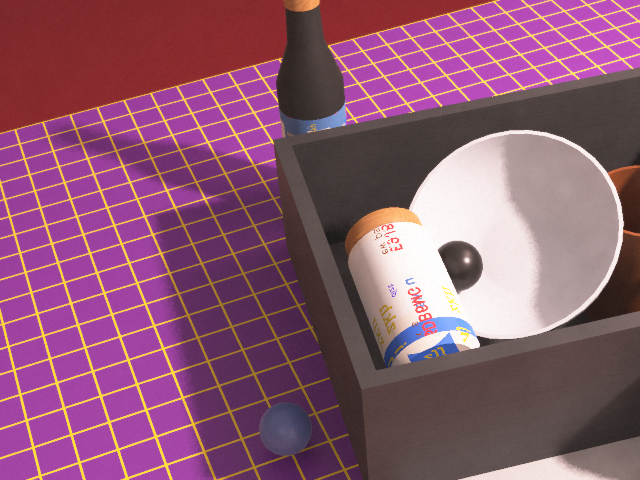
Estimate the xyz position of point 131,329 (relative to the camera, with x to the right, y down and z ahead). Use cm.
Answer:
(-16.2, 7.7, 99.0)

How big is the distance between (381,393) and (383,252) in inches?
4.37

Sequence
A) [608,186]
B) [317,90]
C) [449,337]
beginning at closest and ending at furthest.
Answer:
[449,337], [608,186], [317,90]

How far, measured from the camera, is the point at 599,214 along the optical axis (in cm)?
87.8

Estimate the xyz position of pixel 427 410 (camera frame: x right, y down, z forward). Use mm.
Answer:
(73, 116, 782)

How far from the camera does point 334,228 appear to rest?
1.040m

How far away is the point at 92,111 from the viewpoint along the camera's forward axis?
4.135 feet

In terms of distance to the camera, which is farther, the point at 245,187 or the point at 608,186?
the point at 245,187

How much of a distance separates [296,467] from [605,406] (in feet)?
0.758

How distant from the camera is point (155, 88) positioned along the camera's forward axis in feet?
8.173

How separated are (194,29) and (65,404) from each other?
185.7cm

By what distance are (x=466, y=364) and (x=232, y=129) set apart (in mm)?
526

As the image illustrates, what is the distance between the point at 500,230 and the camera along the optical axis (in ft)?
3.023

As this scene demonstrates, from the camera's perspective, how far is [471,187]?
92.7 cm

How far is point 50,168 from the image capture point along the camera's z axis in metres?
1.184

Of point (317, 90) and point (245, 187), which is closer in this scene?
point (317, 90)

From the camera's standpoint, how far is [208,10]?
8.993 ft
